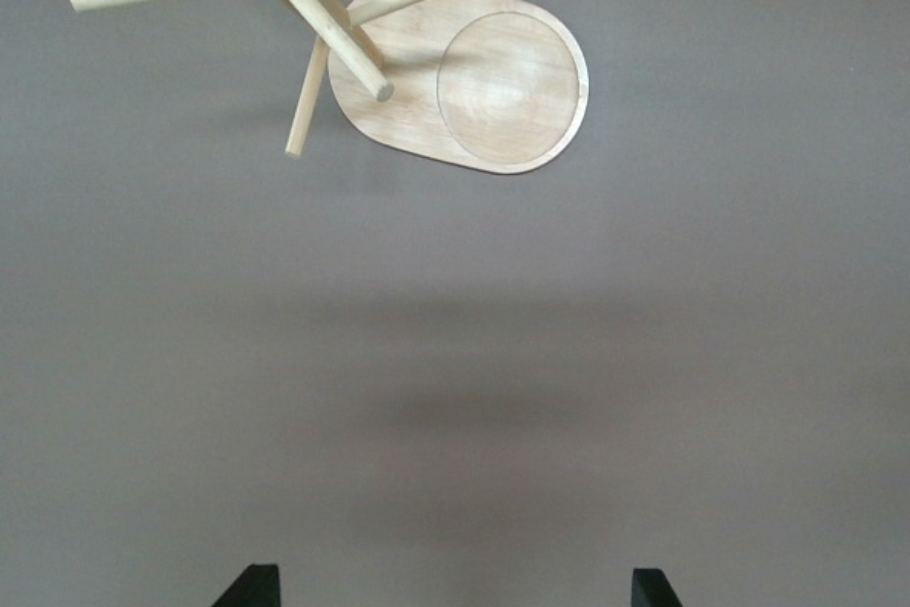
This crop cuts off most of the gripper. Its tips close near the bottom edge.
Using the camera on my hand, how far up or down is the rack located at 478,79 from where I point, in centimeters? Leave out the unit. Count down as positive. -25.9
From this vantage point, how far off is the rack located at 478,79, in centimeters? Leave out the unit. 48.8
